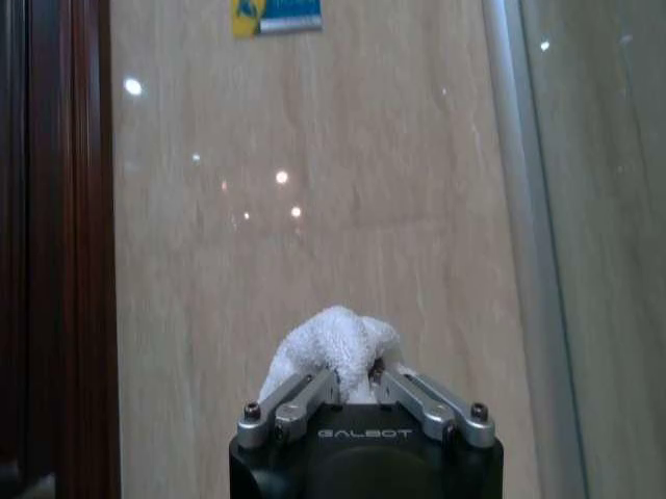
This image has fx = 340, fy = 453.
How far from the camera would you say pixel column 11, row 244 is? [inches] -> That's 20.0 in.
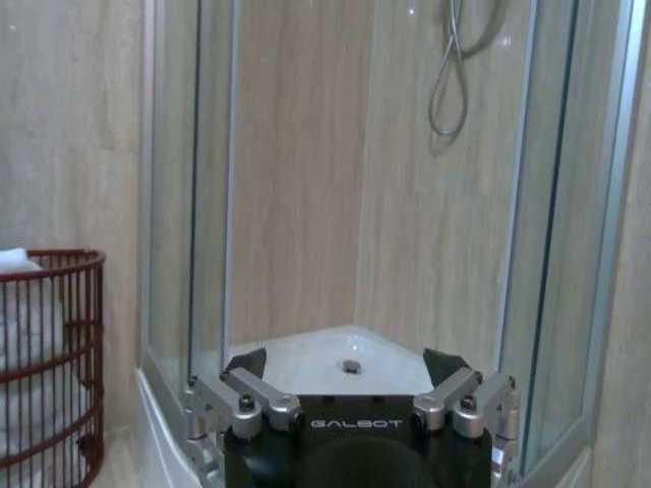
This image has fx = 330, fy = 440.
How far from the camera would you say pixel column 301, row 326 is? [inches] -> That's 51.7 in.
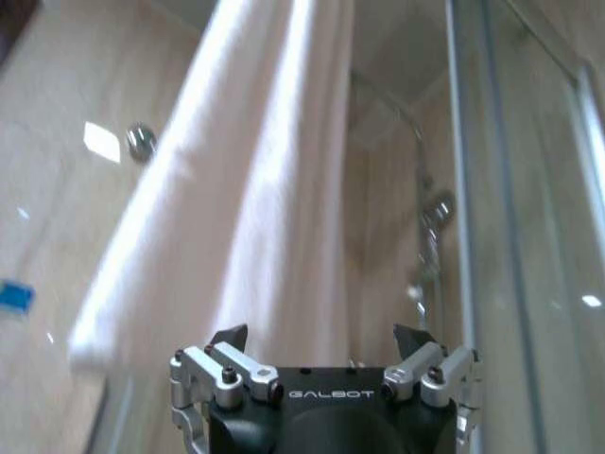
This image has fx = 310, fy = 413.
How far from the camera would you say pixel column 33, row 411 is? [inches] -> That's 30.9 in.
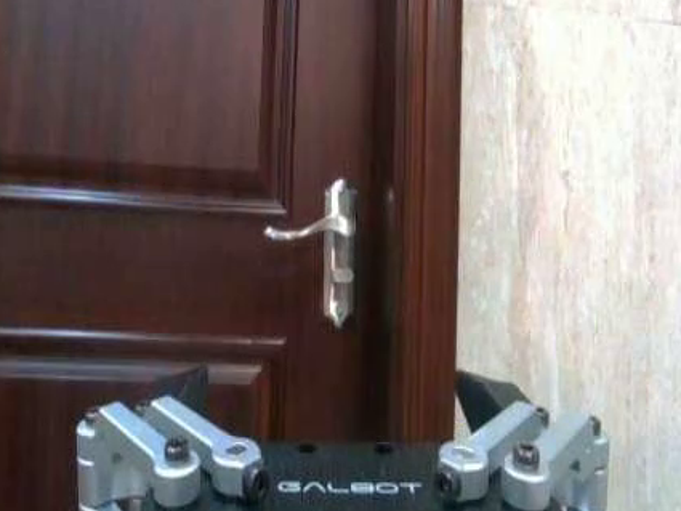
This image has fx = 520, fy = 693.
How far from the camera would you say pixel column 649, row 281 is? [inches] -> That's 27.0 in.
